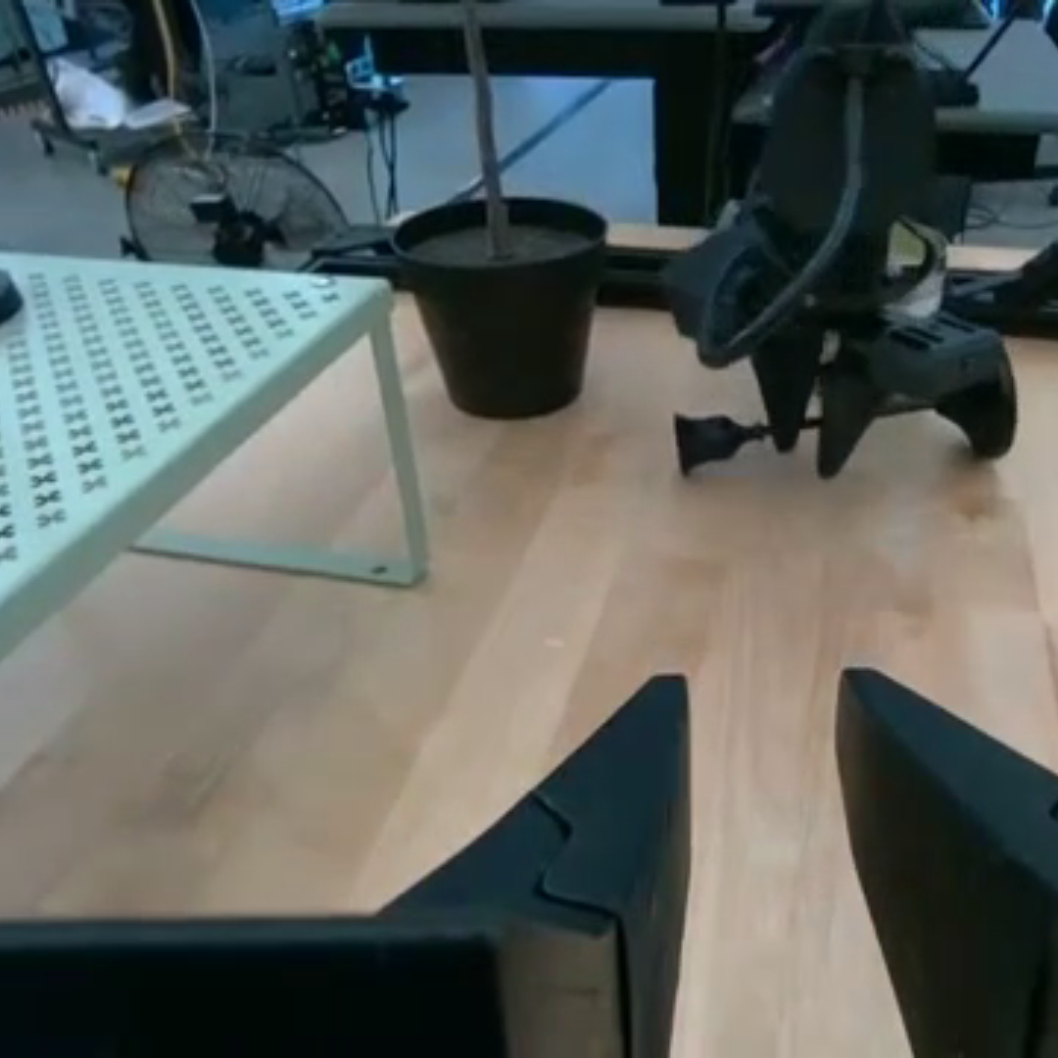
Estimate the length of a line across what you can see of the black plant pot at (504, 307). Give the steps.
Real size ≈ 9.4 cm
Edge pixels: (418, 308), (592, 308)
Size in the image = 592 − 418 = 174 px
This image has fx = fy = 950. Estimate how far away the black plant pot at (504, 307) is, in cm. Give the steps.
Depth = focal length × real size / size in the image = 950 × 9.4 / 174 = 51.3 cm
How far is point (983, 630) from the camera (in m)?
0.40
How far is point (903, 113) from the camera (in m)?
0.35
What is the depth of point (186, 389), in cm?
29.0
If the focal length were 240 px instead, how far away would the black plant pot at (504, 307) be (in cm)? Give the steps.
Depth = focal length × real size / size in the image = 240 × 9.4 / 174 = 13.0 cm
